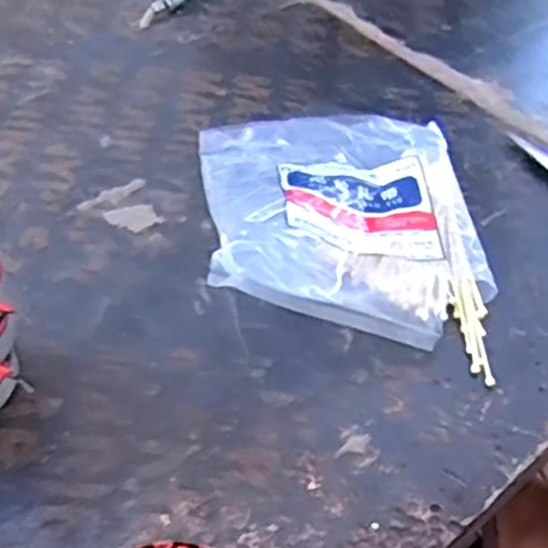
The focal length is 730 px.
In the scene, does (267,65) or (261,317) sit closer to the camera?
(261,317)

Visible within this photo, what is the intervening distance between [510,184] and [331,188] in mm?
162

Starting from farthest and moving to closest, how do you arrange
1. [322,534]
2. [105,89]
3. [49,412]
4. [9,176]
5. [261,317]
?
[105,89], [9,176], [261,317], [49,412], [322,534]

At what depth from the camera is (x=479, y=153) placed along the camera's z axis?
2.059ft

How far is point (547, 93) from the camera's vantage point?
0.69 m

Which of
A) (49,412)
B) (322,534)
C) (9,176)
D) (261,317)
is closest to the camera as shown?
(322,534)

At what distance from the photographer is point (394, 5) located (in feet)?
2.68

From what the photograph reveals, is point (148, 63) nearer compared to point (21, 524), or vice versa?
point (21, 524)

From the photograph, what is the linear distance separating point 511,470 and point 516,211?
234 mm

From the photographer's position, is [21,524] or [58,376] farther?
[58,376]

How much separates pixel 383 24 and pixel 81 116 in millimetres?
332

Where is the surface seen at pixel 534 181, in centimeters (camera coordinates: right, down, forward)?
(21.7, -7.7, 60.0)

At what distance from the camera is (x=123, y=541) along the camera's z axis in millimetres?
390

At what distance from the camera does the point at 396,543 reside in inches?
15.32

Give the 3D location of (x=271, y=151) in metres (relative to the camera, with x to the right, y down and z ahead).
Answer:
(-0.001, -0.101, 0.612)

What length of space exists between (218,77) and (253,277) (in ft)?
1.06

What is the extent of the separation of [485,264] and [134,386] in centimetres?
25.5

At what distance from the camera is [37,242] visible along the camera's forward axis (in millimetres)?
537

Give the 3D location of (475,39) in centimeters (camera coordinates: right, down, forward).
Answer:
(21.2, -24.7, 76.5)

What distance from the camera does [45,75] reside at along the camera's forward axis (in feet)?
2.26

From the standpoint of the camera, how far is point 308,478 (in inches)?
16.38

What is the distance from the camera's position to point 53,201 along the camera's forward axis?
22.61 inches

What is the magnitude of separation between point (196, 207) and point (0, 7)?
367mm
